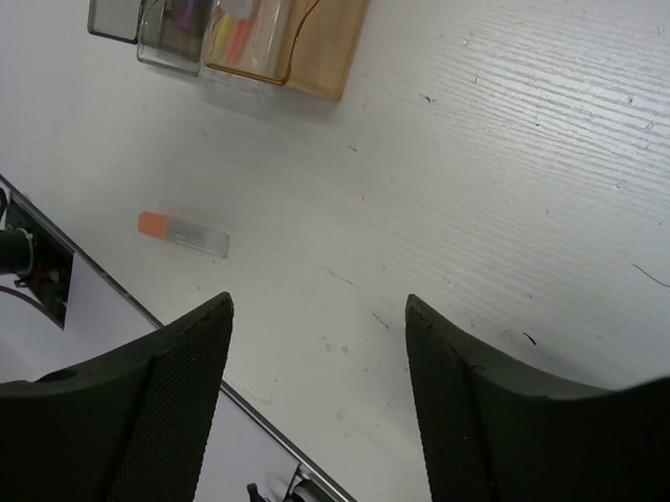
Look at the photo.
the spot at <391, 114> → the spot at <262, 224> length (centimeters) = 14.2
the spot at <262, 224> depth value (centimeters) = 35.2
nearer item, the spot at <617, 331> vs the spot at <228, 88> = spot at <617, 331>
